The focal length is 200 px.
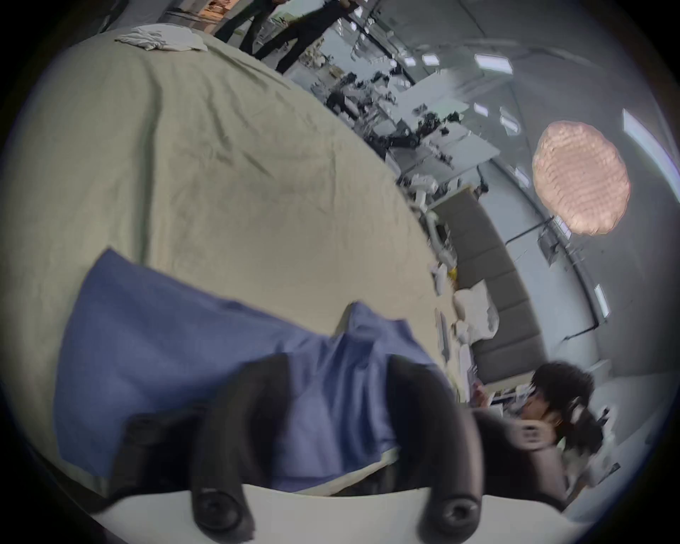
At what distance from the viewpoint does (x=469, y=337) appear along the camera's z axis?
71.4 centimetres

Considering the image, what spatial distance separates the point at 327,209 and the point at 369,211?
0.524ft

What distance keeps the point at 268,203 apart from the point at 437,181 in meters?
3.104

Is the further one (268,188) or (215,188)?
(268,188)

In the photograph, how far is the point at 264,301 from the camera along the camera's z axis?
157 millimetres

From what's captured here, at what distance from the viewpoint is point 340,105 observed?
2.771 meters

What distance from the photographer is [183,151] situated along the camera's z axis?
136 mm

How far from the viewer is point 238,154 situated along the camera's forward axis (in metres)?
0.194

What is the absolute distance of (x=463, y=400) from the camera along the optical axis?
0.450 meters

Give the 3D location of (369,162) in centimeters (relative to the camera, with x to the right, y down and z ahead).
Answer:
(10.8, -41.0, 66.6)

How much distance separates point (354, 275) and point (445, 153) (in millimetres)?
3627

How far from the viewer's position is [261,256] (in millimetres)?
172

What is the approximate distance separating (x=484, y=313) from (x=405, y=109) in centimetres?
590.9

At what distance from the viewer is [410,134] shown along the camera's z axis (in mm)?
2190

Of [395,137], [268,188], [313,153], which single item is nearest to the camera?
[268,188]

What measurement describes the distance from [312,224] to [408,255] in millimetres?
338

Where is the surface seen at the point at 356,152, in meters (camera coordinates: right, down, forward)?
(0.053, -0.395, 0.584)

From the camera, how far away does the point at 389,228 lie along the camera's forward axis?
474mm

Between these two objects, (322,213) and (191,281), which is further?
(322,213)

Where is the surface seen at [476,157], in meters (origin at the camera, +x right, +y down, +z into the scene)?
(1.974, -1.669, 2.158)

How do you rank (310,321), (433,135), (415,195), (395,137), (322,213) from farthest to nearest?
(395,137), (433,135), (415,195), (322,213), (310,321)

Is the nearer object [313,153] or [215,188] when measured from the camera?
[215,188]

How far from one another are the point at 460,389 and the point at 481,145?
3.408 meters
